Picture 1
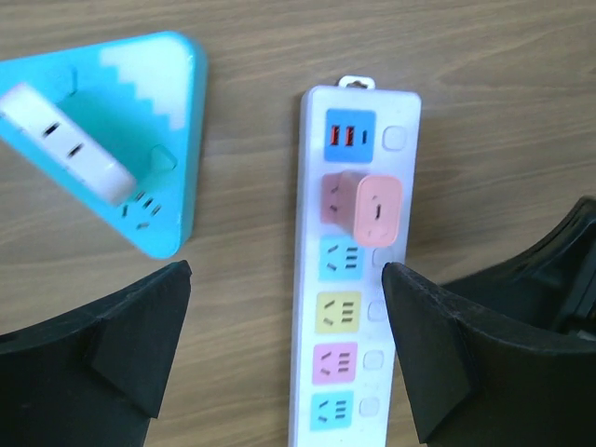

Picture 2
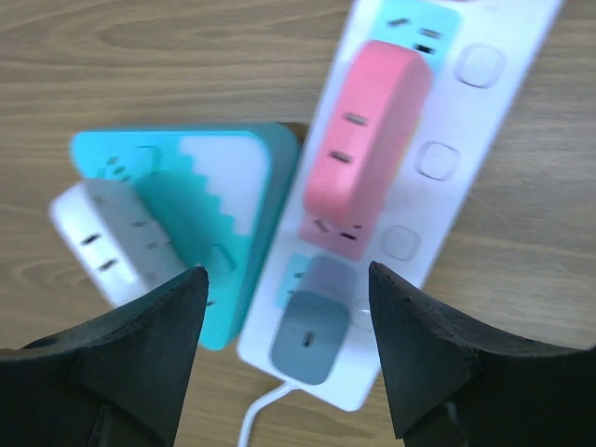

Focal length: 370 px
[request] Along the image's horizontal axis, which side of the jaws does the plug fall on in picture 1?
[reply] Left.
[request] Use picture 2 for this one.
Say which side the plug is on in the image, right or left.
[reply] Left.
